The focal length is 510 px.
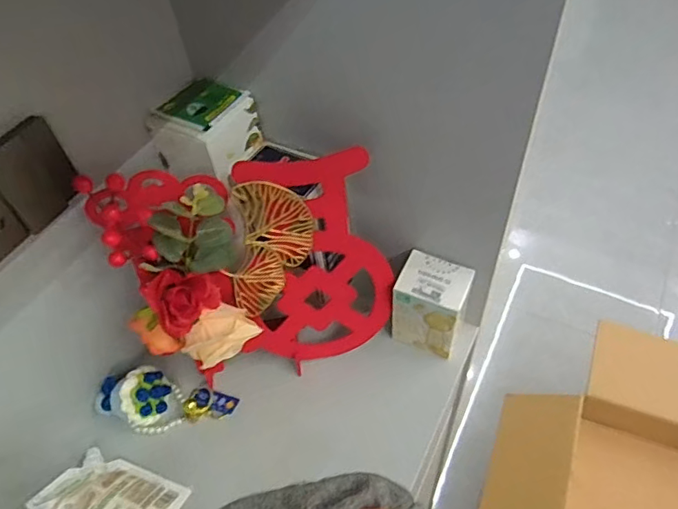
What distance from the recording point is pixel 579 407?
3.892ft

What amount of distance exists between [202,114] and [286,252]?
0.484 feet

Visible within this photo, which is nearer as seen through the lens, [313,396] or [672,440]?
[313,396]

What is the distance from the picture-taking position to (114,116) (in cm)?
45.0

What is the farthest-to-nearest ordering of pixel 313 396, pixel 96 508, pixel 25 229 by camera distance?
pixel 313 396, pixel 96 508, pixel 25 229

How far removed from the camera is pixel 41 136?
0.378 m

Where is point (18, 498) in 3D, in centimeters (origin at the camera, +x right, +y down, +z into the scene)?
(-29.6, 22.5, 47.2)

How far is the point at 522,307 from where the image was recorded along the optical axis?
1.734 metres

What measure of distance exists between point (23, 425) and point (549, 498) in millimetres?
1090

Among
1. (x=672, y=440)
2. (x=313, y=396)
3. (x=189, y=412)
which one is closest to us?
(x=189, y=412)

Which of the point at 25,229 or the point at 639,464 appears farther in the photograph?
the point at 639,464

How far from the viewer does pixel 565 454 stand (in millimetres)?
1161

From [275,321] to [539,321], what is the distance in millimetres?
1381

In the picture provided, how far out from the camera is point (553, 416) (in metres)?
1.196

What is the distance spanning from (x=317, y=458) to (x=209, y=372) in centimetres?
16.1

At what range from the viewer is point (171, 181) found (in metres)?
0.425

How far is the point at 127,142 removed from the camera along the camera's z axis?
1.541 feet

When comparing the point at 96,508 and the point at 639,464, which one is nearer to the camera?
the point at 96,508

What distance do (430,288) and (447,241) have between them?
0.051m

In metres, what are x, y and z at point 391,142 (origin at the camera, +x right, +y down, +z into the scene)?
(0.050, -0.107, 0.486)

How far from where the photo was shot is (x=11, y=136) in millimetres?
360

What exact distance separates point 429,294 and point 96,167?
0.328 metres

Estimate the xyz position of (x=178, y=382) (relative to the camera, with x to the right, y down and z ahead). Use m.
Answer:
(-0.177, 0.141, 0.562)
